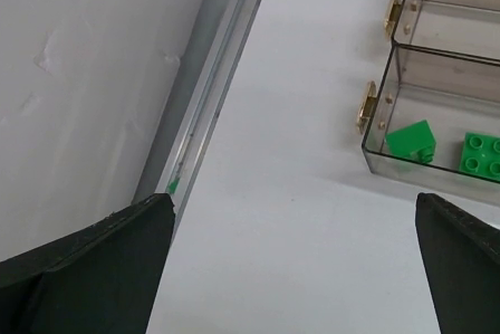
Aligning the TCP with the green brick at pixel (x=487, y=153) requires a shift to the right.
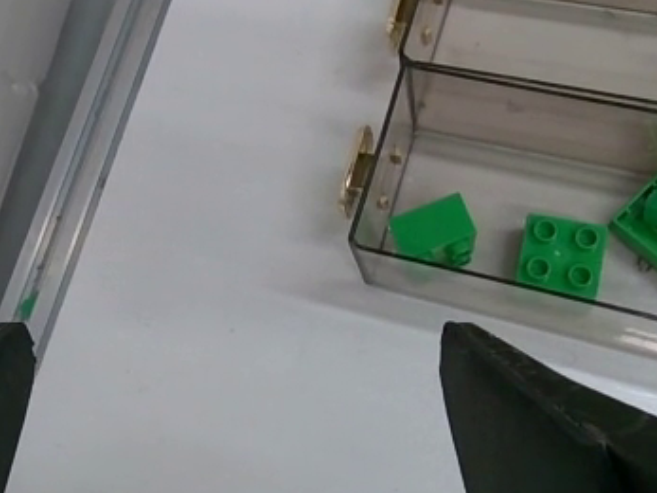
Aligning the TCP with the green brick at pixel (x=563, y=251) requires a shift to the right.
